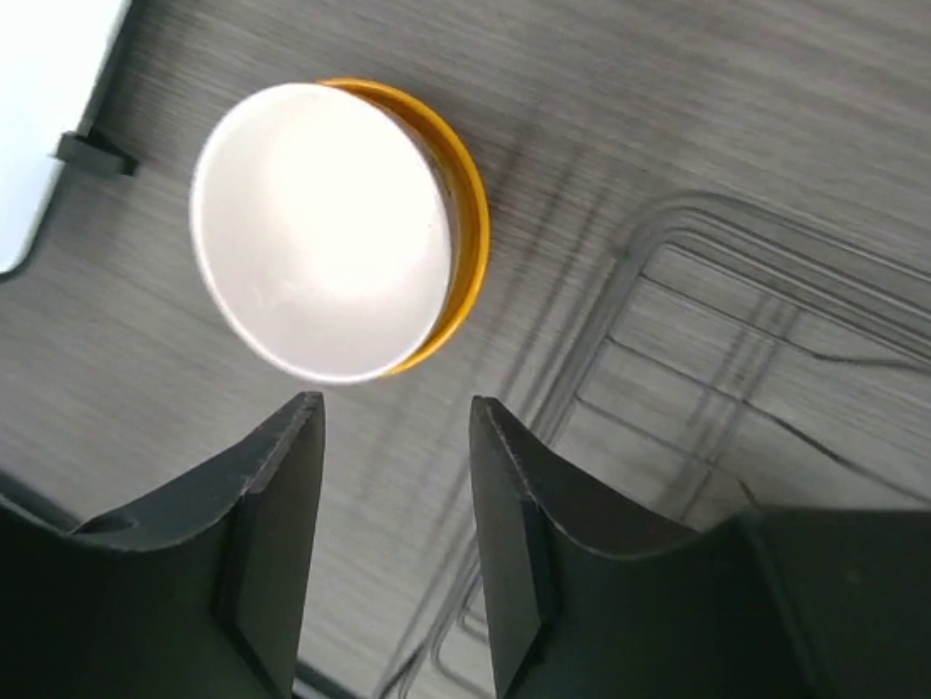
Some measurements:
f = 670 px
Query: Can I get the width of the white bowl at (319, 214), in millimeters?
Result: 113 millimeters
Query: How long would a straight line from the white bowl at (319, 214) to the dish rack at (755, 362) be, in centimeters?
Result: 20 centimeters
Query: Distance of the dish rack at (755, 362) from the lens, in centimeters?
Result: 29 centimeters
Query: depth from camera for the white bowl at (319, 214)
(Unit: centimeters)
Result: 27 centimeters
